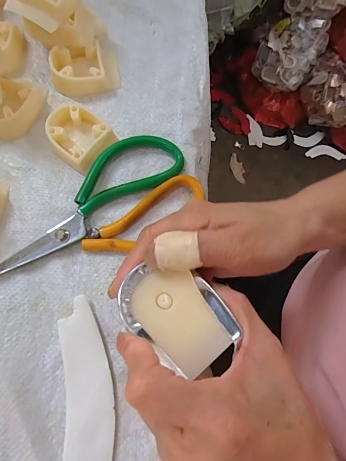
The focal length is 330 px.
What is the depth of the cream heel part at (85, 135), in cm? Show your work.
Endpoints: (51, 112), (98, 156)
Actual span ~ 5.6 cm
Span in the image = sqrt((98 - 51)**2 + (156 - 112)**2) = 64 px
Distance = focal length * actual span / span in the image = 330 * 5.6 / 64 = 28.9 cm
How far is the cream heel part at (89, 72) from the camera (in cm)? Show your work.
Endpoints: (49, 68), (118, 68)
Actual span ~ 6.4 cm
Span in the image = 118 - 49 = 69 px
Distance = focal length * actual span / span in the image = 330 * 6.4 / 69 = 30.6 cm
